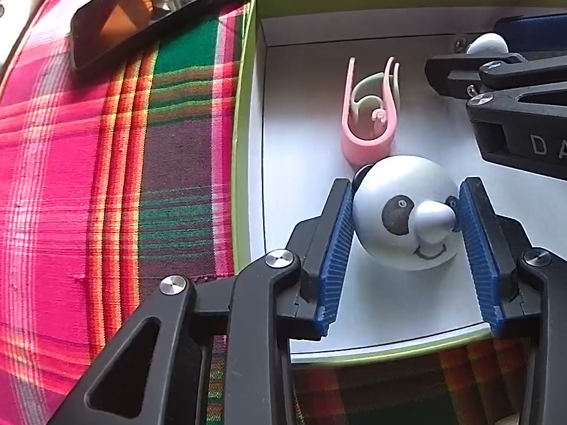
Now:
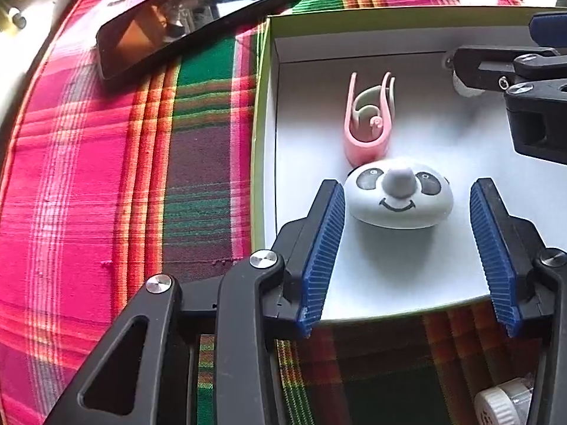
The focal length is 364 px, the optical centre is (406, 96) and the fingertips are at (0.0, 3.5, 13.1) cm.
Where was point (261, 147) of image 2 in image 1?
[245, 145]
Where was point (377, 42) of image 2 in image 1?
[376, 23]
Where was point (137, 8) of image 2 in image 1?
out of view
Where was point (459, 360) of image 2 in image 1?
[476, 386]
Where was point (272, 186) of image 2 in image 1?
[259, 190]
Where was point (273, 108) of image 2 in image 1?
[259, 99]
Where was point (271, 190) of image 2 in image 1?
[258, 194]
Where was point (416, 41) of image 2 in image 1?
[419, 22]
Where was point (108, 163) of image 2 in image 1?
[80, 163]
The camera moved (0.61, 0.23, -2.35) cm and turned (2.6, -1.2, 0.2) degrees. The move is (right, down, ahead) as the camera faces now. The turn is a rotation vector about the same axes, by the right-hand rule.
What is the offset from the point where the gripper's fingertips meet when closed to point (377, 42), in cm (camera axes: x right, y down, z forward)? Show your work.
Match in image 1: (376, 23)
Lens distortion: small
Corrected for the turn = (376, 23) rotated by (-2.6, 1.2, -0.2) degrees = (384, 40)
Parallax in x = 384 - 377 = 7 px, too small to triangulate
Depth by eye ≈ 20.4 cm
Right of the camera = (x - centre x) × depth / focal length = (377 - 406) × 20.4 / 364 = -1.6 cm
Down from the camera = (y - centre y) × depth / focal length = (42 - 96) × 20.4 / 364 = -3.0 cm
Offset = (right, down, depth) - fingertips = (-1.6, -3.0, 20.4) - (0.0, 3.5, 13.1) = (-1.6, -6.5, 7.3) cm
Is that point where the fingertips would close? no
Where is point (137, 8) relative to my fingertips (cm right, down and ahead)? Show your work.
Match in image 1: out of view, so can't triangulate
Depth by eye ≈ 21.2 cm
Right of the camera ≈ -20.1 cm
Down from the camera ≈ -6.6 cm
Offset = (right, down, depth) - fingertips = (-20.1, -6.6, 21.2) - (0.0, 3.5, 13.1) = (-20.1, -10.1, 8.1) cm
Is that point where the fingertips would close? no
